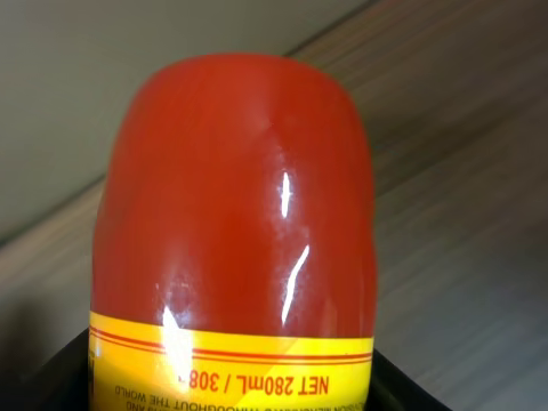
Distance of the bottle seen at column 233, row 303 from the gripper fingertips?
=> 38 millimeters
